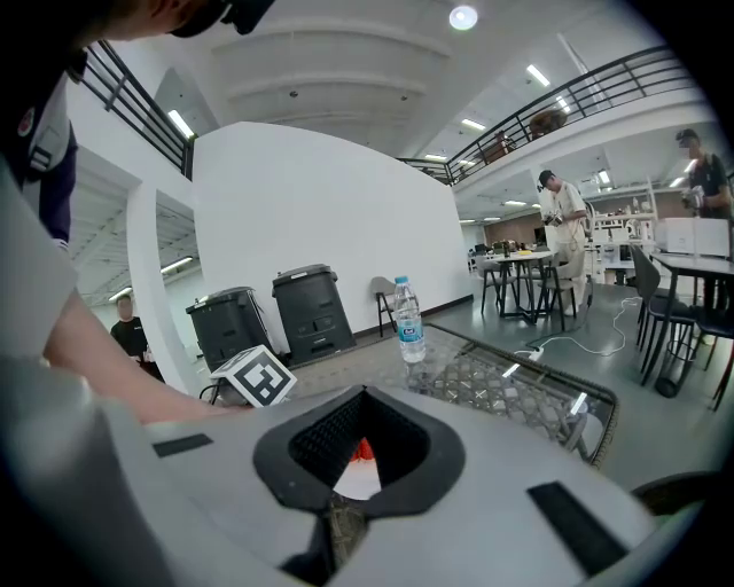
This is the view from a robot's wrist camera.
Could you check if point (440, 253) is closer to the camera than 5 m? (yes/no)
yes
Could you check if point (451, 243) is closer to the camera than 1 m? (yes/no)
no
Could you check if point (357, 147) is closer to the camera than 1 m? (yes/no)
no
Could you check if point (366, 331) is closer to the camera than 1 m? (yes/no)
no
